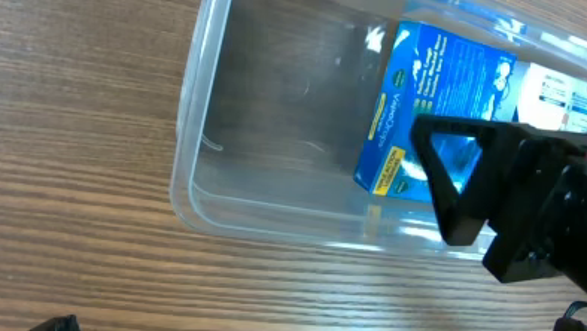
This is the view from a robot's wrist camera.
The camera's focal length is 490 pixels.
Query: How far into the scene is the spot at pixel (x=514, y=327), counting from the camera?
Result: The camera is 0.440 m from the spot at pixel (x=514, y=327).
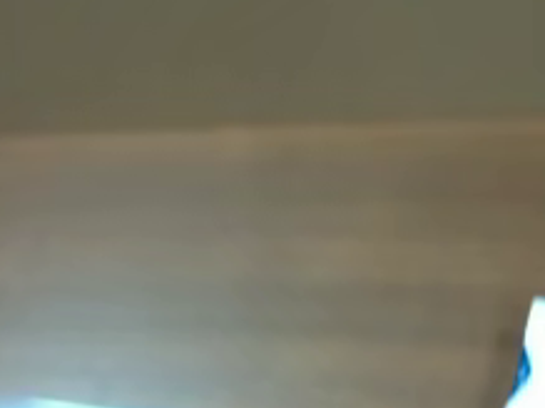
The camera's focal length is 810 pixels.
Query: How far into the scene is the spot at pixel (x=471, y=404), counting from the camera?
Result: The camera is 0.511 m from the spot at pixel (x=471, y=404).
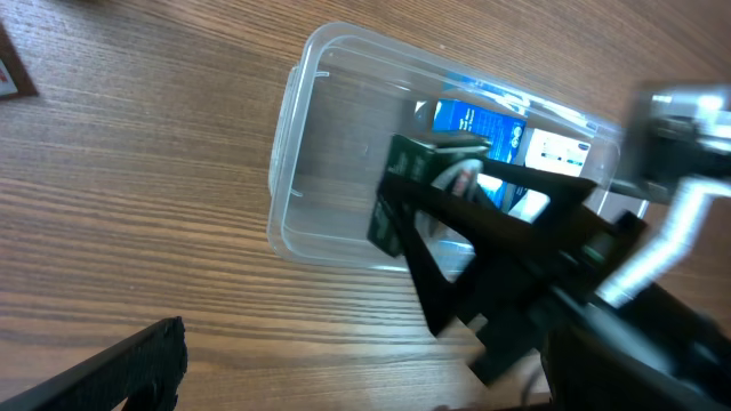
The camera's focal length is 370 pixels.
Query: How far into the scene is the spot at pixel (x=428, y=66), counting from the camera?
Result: The camera is 0.312 m from the spot at pixel (x=428, y=66).
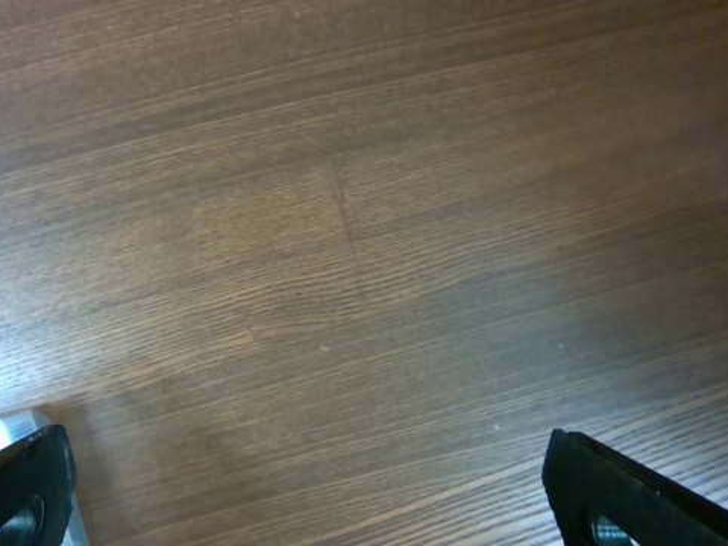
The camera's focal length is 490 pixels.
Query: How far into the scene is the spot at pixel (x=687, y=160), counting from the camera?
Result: The camera is 0.361 m from the spot at pixel (x=687, y=160).
